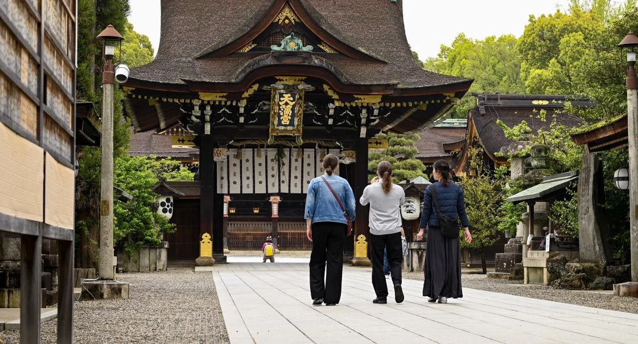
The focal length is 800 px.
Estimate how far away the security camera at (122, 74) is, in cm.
1109.4
